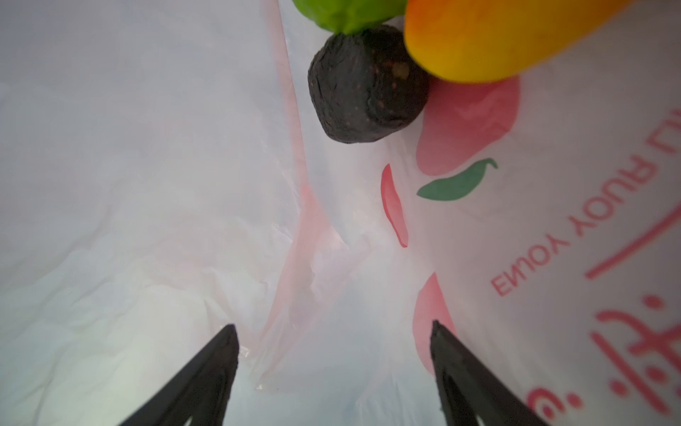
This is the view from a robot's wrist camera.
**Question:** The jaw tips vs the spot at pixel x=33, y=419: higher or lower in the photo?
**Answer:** Higher

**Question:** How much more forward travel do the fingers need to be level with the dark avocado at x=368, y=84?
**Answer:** Around 2.2 in

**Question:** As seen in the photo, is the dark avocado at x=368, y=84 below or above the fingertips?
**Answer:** Above

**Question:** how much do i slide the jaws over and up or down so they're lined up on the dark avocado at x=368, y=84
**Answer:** Right: 0.6 in, then up: 3.3 in

